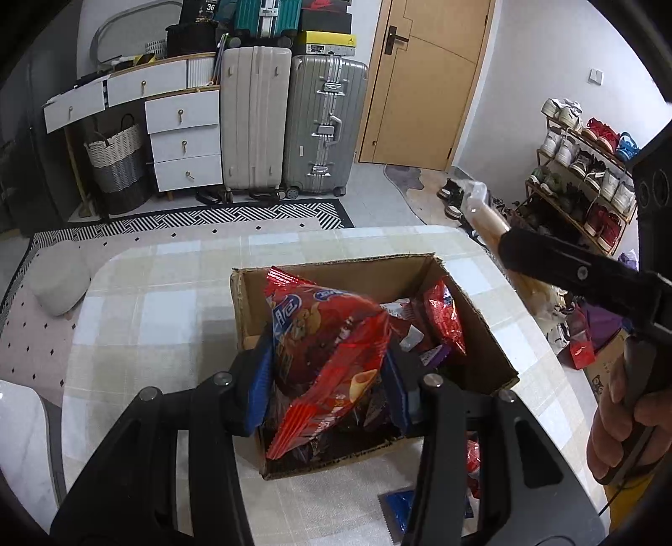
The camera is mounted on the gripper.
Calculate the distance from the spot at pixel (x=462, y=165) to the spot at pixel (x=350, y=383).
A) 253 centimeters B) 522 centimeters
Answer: A
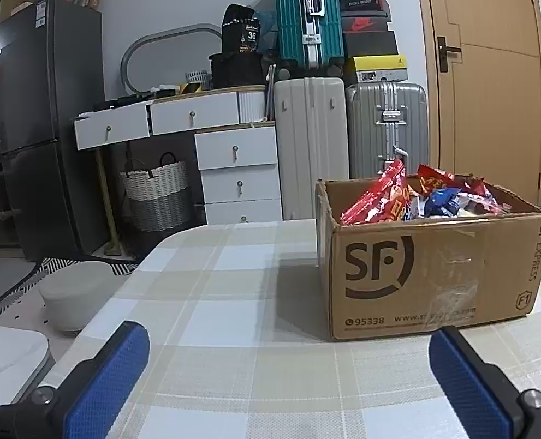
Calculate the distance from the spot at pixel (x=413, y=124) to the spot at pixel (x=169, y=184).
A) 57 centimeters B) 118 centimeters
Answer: B
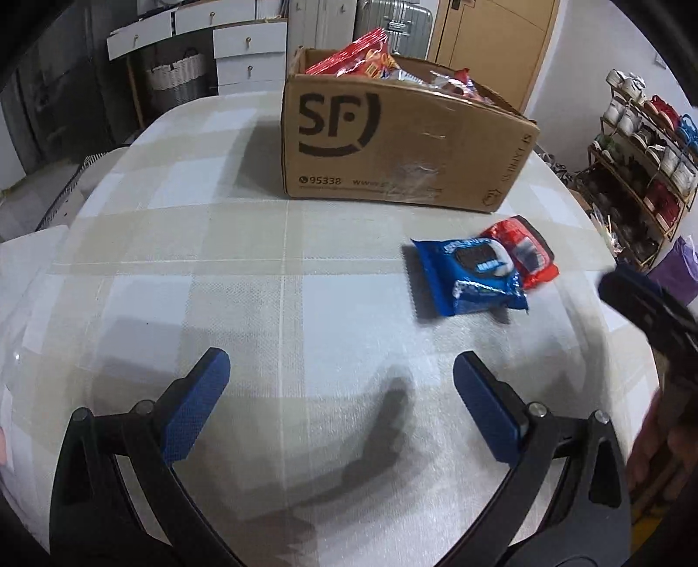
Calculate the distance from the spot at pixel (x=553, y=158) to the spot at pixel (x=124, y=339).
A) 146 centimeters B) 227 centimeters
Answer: B
